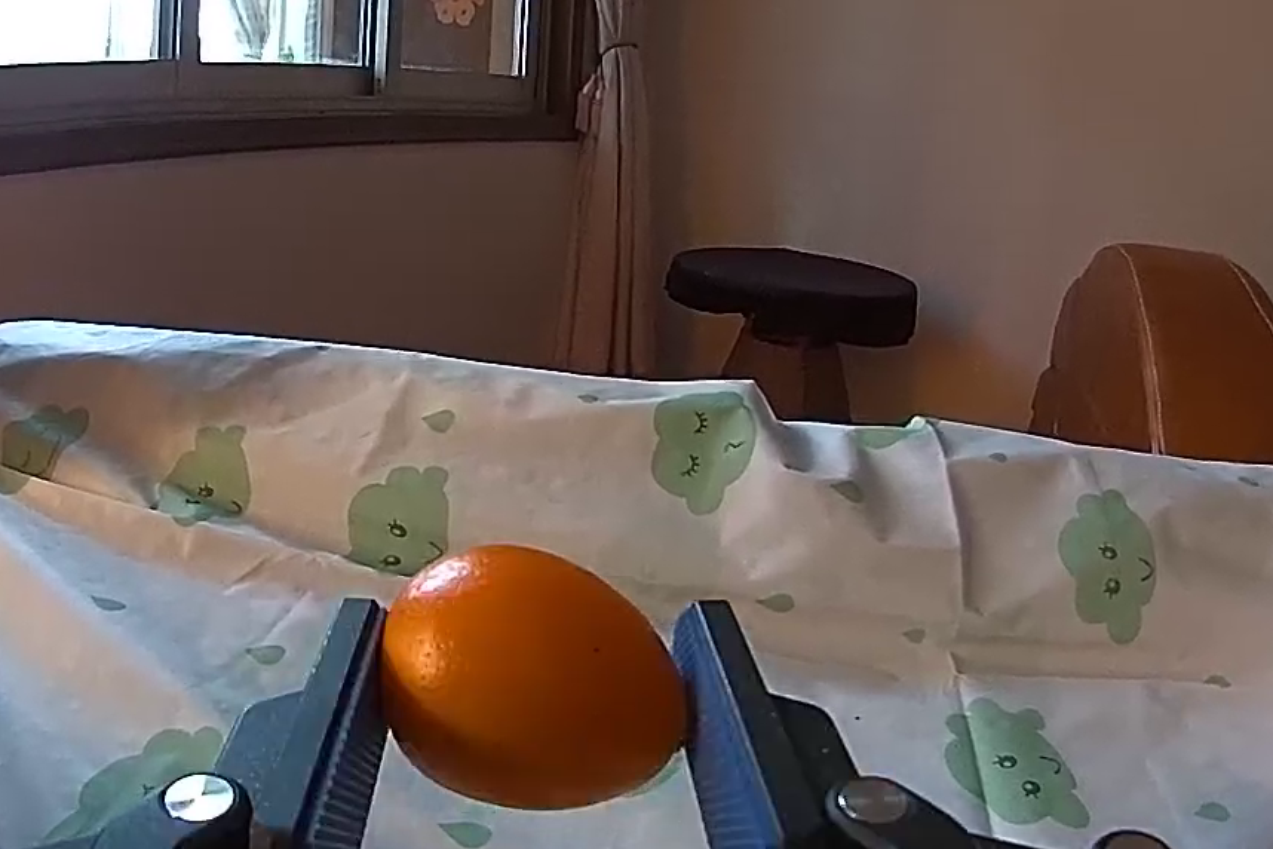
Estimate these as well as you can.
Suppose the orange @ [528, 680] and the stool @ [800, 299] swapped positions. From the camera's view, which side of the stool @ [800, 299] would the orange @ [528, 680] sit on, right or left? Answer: right
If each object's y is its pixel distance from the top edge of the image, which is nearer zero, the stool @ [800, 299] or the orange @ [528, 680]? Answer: the stool
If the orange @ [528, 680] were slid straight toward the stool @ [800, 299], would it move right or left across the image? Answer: right
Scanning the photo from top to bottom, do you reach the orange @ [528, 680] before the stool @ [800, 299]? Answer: no
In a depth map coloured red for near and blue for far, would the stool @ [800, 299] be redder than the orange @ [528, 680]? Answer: no
